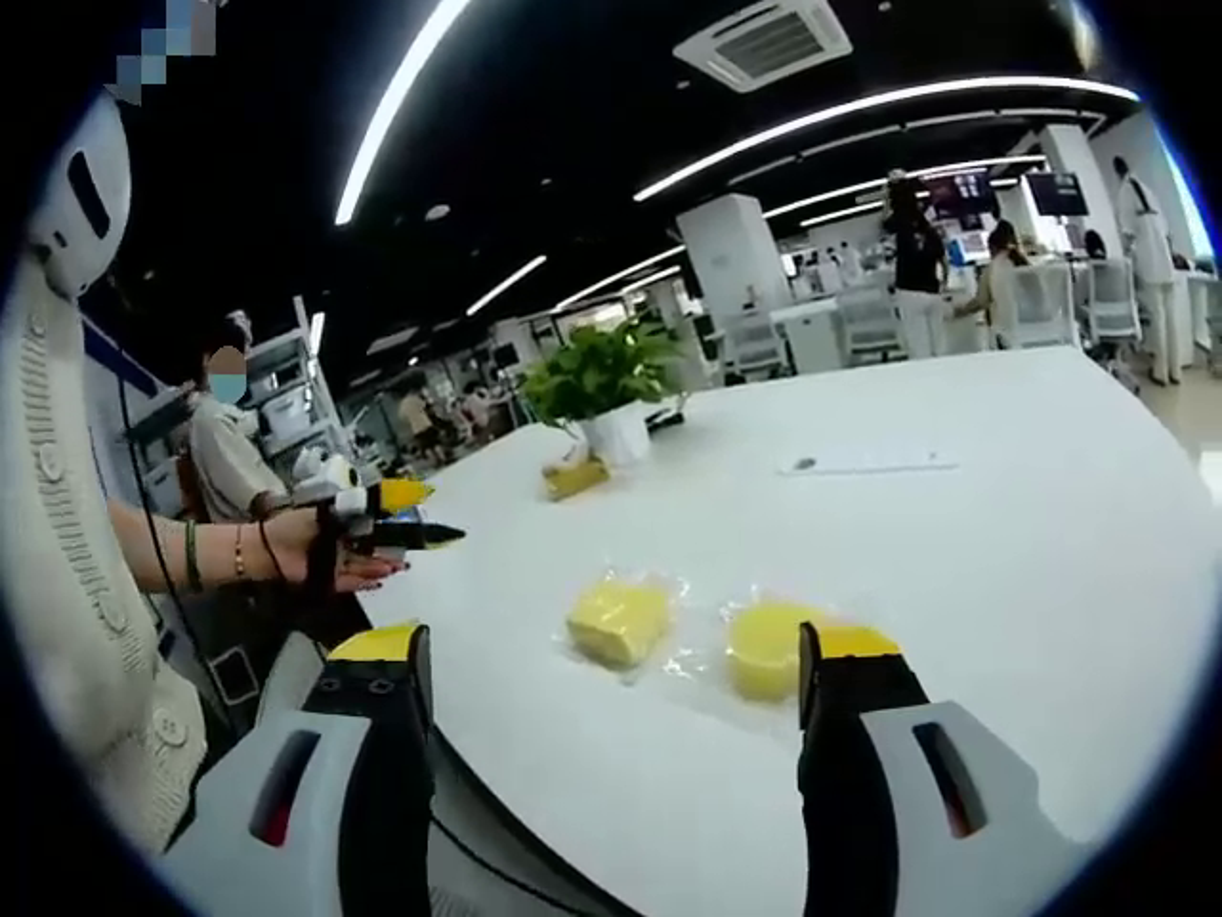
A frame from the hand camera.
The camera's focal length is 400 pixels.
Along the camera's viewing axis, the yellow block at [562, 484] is 85.0 centimeters out.
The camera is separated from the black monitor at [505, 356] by 556.3 centimeters.
